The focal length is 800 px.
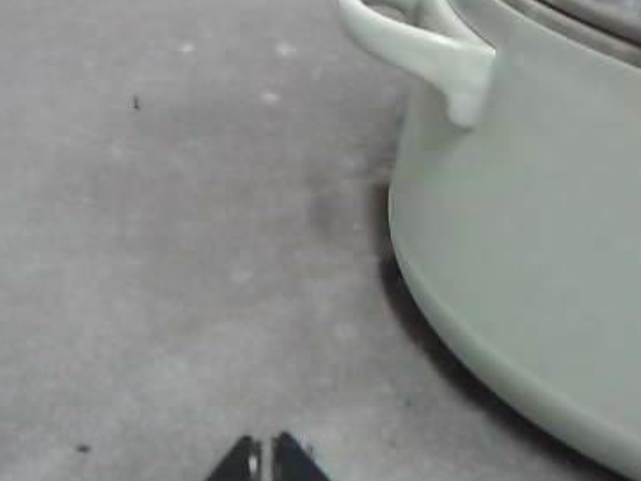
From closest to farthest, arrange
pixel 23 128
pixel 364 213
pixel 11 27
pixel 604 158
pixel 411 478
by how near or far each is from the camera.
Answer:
1. pixel 604 158
2. pixel 411 478
3. pixel 364 213
4. pixel 23 128
5. pixel 11 27

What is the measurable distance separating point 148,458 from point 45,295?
9.4cm

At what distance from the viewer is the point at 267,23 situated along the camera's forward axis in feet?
1.89

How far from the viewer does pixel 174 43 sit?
0.53m

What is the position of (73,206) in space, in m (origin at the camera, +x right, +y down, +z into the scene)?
(-0.113, -0.016, 0.366)

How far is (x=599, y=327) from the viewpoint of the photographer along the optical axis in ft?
0.74

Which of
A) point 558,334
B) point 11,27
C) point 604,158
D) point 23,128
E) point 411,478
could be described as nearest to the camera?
point 604,158

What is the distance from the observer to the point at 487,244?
0.810ft

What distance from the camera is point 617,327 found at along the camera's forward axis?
22.1 cm

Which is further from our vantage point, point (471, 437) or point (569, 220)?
point (471, 437)

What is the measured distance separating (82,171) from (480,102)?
0.735ft

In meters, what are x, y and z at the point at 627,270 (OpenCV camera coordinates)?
(0.079, 0.008, 0.213)

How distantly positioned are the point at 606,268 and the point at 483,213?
42 millimetres

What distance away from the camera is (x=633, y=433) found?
0.767ft

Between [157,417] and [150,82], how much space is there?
0.880 ft

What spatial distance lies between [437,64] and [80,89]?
290 mm

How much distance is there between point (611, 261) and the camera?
21.6 cm

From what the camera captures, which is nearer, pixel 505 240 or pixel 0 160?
pixel 505 240

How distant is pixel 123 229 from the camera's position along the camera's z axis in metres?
0.35

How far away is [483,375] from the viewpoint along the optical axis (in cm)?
27.2

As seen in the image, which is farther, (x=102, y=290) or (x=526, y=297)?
(x=102, y=290)

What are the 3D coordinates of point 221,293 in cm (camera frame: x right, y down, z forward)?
(-4.1, 2.2, 32.6)

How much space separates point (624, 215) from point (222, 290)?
0.555ft
